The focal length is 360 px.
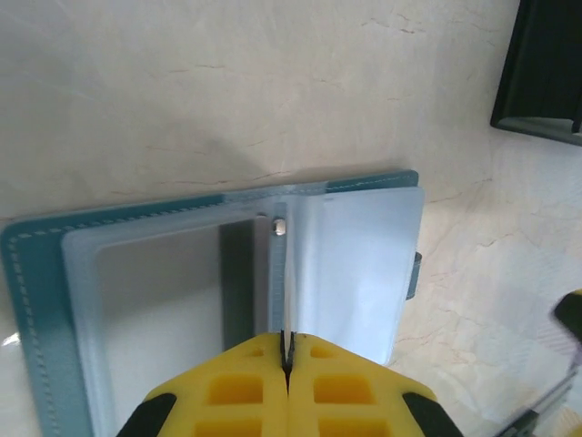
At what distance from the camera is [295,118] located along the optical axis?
126 mm

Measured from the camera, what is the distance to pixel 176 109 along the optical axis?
101mm

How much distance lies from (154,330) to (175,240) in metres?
0.03

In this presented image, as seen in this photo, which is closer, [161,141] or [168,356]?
[161,141]

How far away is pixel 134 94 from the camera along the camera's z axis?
0.09 metres

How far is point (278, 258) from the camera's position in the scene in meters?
0.14

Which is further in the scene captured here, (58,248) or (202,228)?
(202,228)

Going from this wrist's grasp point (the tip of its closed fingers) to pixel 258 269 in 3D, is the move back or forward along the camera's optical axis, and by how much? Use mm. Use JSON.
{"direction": "forward", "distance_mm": 41}

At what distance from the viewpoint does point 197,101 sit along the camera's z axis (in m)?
0.10

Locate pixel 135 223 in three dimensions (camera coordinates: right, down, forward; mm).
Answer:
(-43, 1, 102)

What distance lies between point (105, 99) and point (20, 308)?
0.188 ft

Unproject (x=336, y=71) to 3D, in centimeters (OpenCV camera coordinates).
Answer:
(1.8, -5.4, 13.1)

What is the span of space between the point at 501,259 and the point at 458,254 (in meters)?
0.07

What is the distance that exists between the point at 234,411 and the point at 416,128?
15.0cm

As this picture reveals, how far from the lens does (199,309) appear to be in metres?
0.12

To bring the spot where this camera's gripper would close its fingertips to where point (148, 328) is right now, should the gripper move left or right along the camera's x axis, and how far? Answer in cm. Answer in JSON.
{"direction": "left", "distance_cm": 4.5}

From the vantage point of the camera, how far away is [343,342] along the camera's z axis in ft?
0.55

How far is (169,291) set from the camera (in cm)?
11.4

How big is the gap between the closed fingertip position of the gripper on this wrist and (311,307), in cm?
5.3

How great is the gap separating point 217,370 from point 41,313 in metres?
0.06

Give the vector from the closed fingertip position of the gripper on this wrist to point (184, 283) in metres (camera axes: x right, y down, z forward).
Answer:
(-0.034, -0.014, 0.024)

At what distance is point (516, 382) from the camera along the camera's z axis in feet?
1.33

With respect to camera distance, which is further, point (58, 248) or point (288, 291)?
point (288, 291)

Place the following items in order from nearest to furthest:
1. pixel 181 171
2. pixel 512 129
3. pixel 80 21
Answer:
pixel 80 21, pixel 181 171, pixel 512 129

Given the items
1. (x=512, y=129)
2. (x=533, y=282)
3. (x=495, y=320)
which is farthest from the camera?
(x=533, y=282)

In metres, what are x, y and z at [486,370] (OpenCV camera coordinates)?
(0.188, 0.142, 0.331)

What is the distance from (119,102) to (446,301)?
22.6cm
